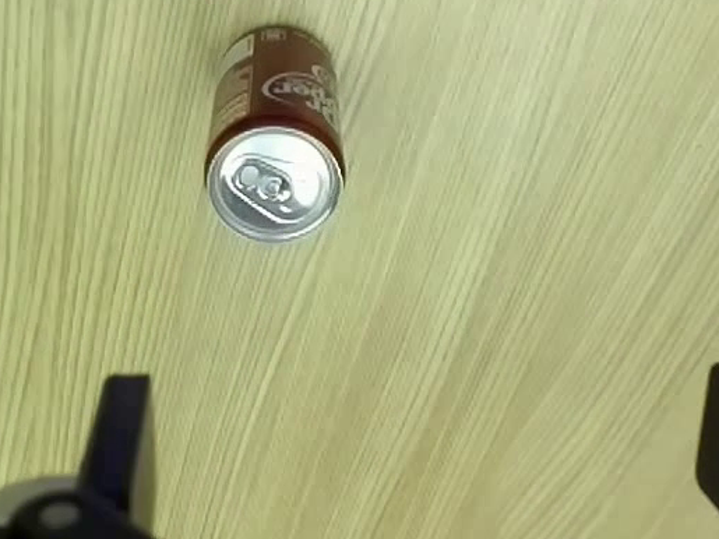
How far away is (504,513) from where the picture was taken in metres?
0.661

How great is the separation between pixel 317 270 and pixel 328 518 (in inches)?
7.66

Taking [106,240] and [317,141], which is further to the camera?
[106,240]

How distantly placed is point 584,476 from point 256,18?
349 mm

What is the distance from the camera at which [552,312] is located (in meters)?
0.573

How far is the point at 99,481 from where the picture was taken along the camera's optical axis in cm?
12.3

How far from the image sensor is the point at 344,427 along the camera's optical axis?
2.025ft

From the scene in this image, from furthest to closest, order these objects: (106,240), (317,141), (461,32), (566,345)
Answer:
(566,345) → (106,240) → (461,32) → (317,141)

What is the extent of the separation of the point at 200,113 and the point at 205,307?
118 mm

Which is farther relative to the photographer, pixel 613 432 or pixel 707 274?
pixel 613 432

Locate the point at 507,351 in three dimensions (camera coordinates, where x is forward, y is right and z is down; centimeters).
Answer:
(58.8, 8.1, 4.6)

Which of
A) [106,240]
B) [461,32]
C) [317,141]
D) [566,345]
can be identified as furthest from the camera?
[566,345]

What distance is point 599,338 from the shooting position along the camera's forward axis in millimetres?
583

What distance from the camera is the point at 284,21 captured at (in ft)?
1.560

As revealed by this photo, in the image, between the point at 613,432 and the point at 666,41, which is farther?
the point at 613,432

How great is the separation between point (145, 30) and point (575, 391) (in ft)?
1.037

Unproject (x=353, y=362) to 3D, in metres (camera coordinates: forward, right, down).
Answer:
(0.590, -0.004, 0.053)

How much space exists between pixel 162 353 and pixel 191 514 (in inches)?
5.31

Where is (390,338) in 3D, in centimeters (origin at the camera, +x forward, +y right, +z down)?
(58.1, 1.6, 3.9)

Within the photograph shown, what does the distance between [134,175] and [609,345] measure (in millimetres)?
277

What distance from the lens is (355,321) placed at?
0.574m

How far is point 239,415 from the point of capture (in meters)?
0.609

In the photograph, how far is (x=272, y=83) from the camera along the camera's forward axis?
1.378ft
